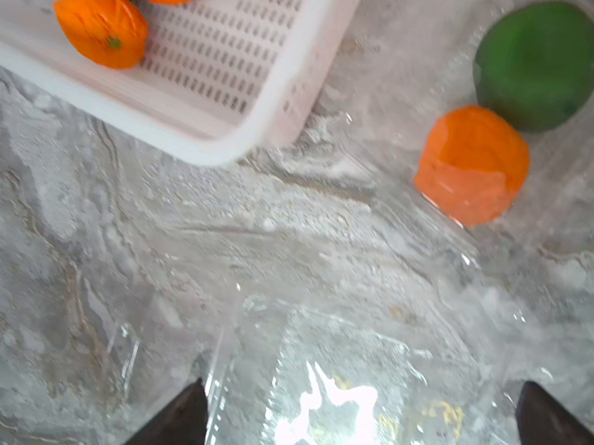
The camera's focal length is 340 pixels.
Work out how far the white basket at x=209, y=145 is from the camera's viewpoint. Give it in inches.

7.3

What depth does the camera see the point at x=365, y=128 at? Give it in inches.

10.3

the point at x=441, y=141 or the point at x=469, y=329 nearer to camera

point at x=441, y=141

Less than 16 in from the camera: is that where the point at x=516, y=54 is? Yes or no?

Yes.

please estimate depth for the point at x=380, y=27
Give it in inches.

10.4

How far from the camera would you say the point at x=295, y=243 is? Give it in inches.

10.9

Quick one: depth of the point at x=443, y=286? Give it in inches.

8.9

